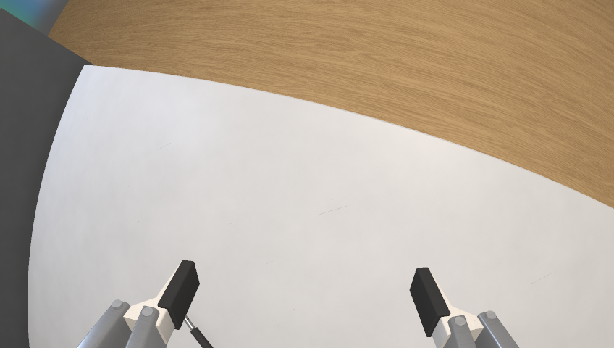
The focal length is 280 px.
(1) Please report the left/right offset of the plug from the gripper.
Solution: My estimate is 0.118 m left.
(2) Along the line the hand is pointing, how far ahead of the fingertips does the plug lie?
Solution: 0.076 m forward.
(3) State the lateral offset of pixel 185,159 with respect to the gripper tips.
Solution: Roughly 0.143 m left for pixel 185,159.
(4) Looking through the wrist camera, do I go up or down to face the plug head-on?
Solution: Down, in the camera frame.
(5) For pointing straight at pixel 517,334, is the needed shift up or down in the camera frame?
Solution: Down.
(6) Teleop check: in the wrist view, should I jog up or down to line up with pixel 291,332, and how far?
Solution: 0.142 m down.
